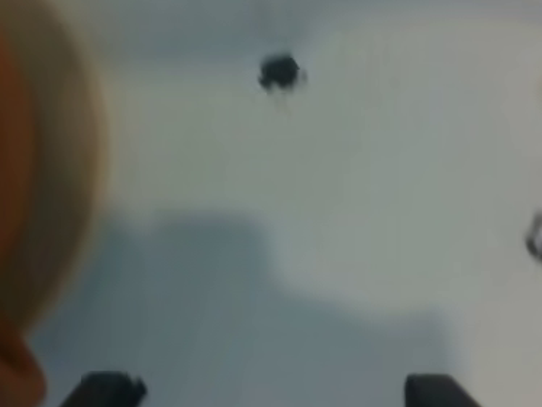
Relative to the camera, pixel (263, 138) sits at a depth of 20.8 centimeters.
The camera is separated from pixel (54, 297) by 20.3 centimeters.
Seen from the camera, pixel (63, 359) lies at a depth of 20.1 centimeters.
Relative to the camera, pixel (174, 396) sits at a depth of 20.0 centimeters.
In this image, the depth of pixel (63, 377) is roughly 20.1 centimeters.
The 3D distance between pixel (63, 359) and pixel (54, 297) comes to 1.4 centimeters.
The distance of pixel (63, 377) from pixel (28, 116) is about 6.1 centimeters.
